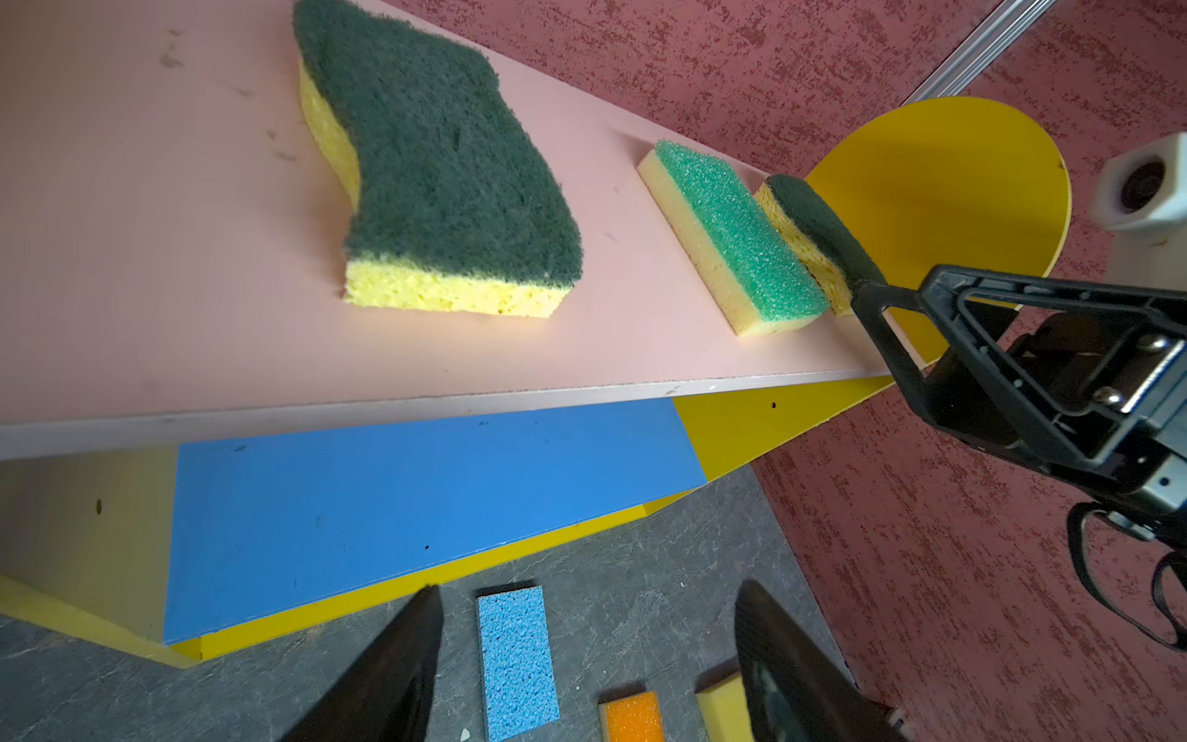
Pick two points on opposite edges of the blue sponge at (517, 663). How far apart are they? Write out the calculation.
Actual span ~ 7.3 cm
Opposite edges: (482, 669), (550, 659)
Apparent span = sqrt((550 - 482)**2 + (669 - 659)**2) = 69 px
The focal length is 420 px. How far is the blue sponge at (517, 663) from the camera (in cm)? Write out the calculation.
Depth = focal length * actual span / apparent span = 420 * 7.3 / 69 = 44.4 cm
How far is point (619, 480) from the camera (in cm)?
45.8
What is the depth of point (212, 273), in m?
0.10
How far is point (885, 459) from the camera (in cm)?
68.5
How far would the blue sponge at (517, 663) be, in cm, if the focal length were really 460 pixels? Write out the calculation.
Depth = focal length * actual span / apparent span = 460 * 7.3 / 69 = 48.7 cm
